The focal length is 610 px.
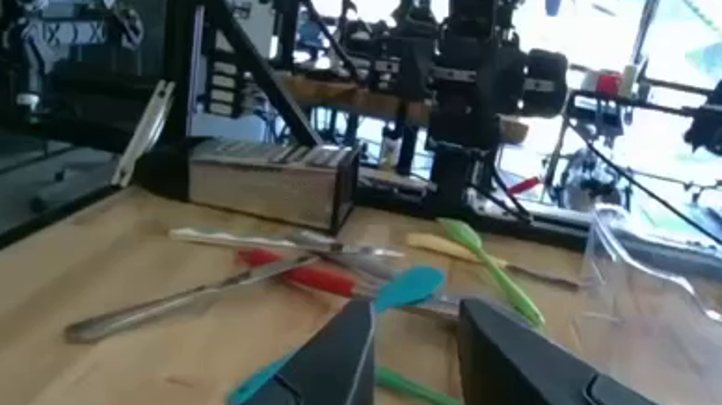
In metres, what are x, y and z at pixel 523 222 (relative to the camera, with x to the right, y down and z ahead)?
(0.203, 0.025, 0.754)

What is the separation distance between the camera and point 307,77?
1.849 m

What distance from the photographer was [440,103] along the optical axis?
0.609 metres

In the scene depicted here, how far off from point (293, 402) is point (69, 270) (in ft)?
1.556

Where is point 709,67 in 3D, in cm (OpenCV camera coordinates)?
(254.0, -98.0, 439.5)

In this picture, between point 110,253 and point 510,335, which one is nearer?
point 510,335

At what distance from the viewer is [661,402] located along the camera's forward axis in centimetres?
44.7

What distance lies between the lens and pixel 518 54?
564mm

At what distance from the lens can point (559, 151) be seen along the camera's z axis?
4.056 metres

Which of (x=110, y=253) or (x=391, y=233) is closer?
(x=110, y=253)

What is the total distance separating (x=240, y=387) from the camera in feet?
1.235

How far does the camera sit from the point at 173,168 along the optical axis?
669 mm

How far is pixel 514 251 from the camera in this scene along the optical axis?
0.705m

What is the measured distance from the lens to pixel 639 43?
450.1cm

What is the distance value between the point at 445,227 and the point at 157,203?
1.080 feet

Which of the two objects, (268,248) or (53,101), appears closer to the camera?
(268,248)

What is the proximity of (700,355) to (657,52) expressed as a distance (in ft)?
15.208

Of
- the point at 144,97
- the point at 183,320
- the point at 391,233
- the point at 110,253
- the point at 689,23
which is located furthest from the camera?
the point at 689,23

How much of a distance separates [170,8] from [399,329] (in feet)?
1.610

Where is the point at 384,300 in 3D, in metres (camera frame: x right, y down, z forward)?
(0.018, 0.074, 0.459)

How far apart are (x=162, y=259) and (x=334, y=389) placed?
0.491 meters

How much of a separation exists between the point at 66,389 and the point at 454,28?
1.480 ft

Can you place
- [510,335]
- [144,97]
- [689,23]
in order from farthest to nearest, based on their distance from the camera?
[689,23], [144,97], [510,335]
